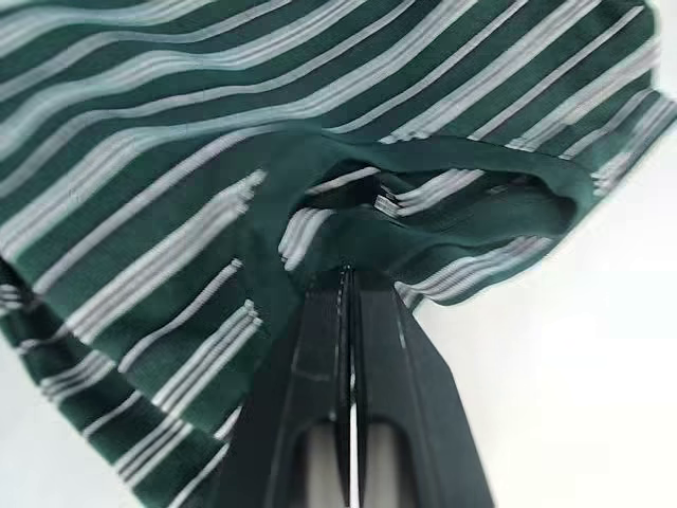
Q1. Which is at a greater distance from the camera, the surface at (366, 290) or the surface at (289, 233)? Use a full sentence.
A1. Of the surface at (366, 290) and the surface at (289, 233), the one sitting further away is the surface at (289, 233).

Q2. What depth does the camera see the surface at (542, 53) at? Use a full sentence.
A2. The surface at (542, 53) lies at roughly 0.146 m from the camera.

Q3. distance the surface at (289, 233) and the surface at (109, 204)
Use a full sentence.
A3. From the surface at (289, 233) to the surface at (109, 204) it is 0.057 m.

